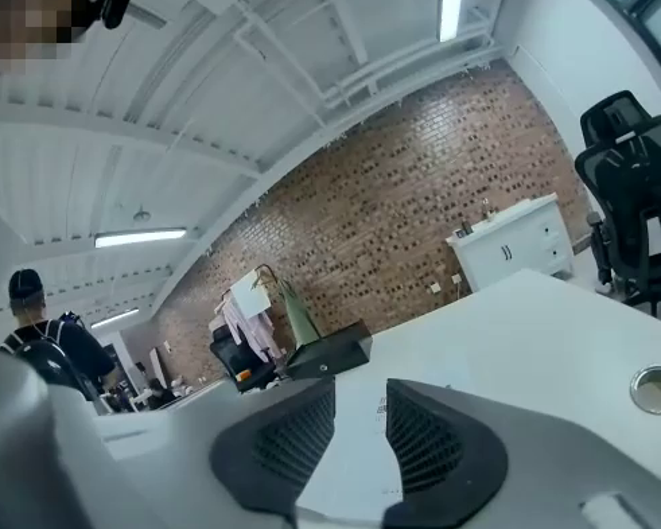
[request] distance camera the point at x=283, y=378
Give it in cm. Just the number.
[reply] 255.9
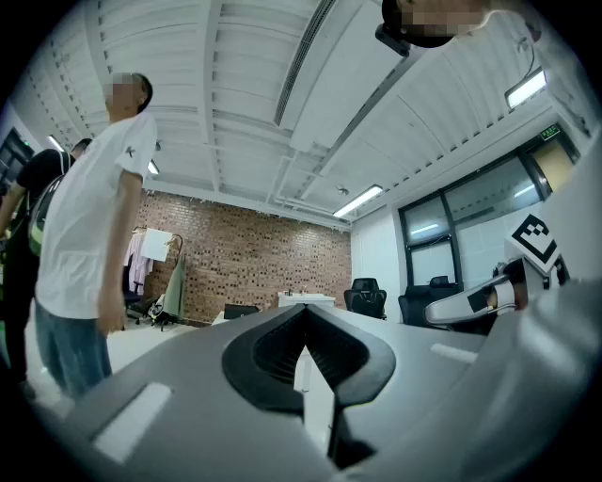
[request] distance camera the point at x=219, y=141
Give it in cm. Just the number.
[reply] 181.5
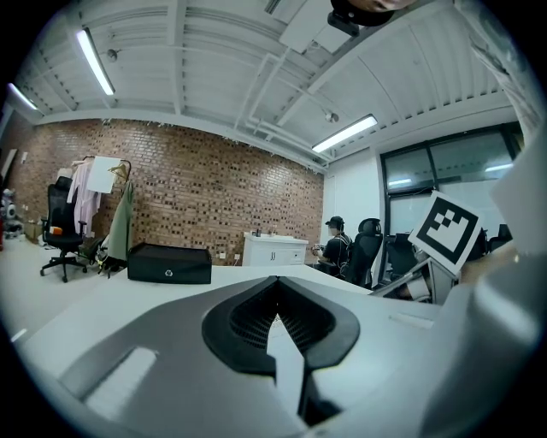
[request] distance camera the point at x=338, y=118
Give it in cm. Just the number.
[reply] 146.0
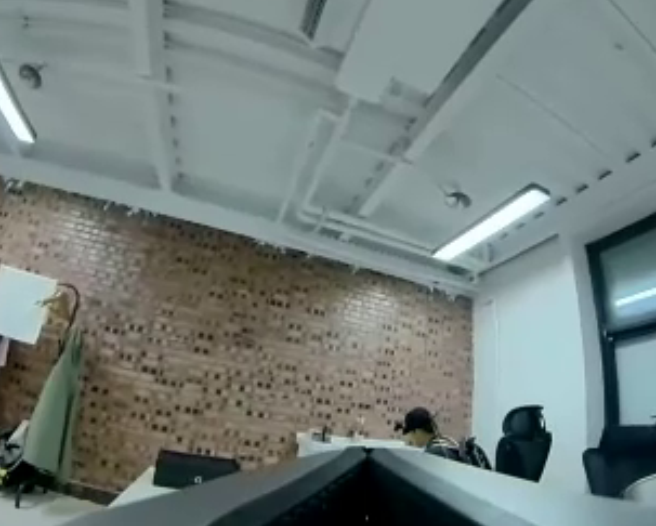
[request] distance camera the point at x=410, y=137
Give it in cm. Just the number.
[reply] 218.4
